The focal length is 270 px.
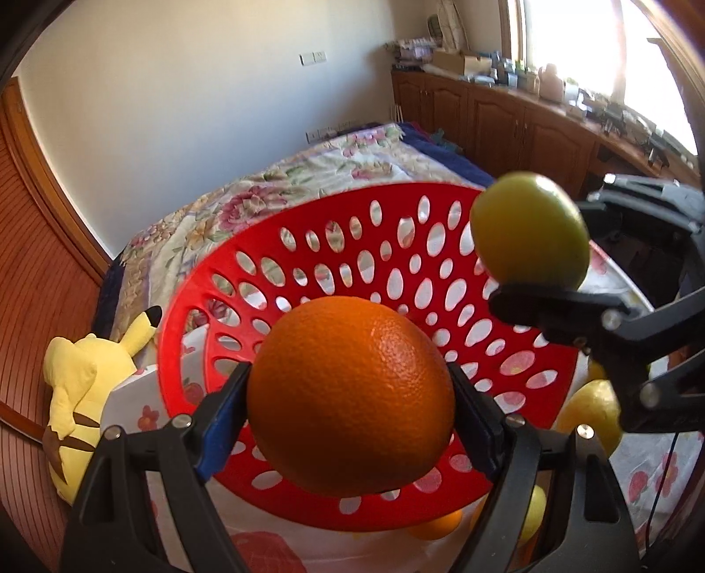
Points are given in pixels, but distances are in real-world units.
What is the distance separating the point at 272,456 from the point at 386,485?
0.038m

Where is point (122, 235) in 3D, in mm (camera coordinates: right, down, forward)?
(-1729, -431, 1481)

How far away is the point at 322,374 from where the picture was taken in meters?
0.074

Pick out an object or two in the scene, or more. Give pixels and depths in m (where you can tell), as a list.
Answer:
- yellow plush toy [83, 396]
- bright window [581, 39]
- orange [350, 396]: 0.071 m

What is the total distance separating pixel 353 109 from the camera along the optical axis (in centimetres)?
170.3

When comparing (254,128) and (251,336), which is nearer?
(251,336)

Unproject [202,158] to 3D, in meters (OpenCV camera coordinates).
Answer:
(-1.002, -0.908, 1.475)

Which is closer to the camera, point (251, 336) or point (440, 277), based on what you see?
point (251, 336)

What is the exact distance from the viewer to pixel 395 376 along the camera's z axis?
7.6cm

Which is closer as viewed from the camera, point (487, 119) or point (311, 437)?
point (311, 437)

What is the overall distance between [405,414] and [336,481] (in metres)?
0.031

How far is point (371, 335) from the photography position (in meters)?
0.083

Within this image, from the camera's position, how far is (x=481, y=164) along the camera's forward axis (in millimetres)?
1375

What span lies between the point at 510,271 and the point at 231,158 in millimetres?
1963

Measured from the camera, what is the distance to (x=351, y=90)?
1.571m

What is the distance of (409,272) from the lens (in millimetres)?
238

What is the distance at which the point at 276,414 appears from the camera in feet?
0.242

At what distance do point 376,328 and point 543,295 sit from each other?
5.9 cm
